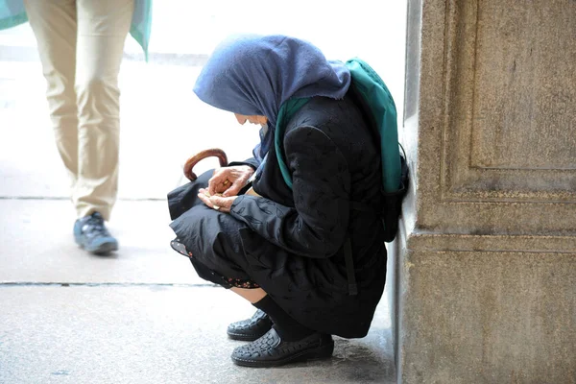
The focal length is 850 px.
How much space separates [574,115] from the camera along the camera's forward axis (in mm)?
2324

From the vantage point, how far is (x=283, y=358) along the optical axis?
2848 mm

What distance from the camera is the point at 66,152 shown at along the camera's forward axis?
13.6 feet

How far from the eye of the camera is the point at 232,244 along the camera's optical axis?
268cm

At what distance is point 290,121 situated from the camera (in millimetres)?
2578

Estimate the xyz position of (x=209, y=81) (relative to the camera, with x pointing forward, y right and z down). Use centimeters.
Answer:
(268, -25, -35)

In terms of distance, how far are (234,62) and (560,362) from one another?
1.31 metres

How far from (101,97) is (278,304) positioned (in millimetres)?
1603

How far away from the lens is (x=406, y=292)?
2.43 meters

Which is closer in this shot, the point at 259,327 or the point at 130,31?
the point at 259,327

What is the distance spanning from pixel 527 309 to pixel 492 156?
0.45m

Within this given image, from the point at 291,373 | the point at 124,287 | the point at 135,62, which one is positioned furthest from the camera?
the point at 135,62

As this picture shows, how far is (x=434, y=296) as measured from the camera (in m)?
2.41

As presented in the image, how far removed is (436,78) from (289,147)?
1.58 feet

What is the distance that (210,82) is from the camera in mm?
2674

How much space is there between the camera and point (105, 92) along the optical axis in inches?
153

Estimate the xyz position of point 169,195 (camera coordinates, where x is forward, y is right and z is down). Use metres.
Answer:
(3.12, -0.44, 0.01)

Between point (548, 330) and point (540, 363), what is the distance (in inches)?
4.0

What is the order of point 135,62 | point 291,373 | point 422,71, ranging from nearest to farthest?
point 422,71 < point 291,373 < point 135,62

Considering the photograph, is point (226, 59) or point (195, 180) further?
point (195, 180)

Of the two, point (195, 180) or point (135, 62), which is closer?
point (195, 180)

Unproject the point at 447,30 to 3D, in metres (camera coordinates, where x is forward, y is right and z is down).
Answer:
(2.24, 0.42, -0.43)

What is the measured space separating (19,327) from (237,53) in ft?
4.51
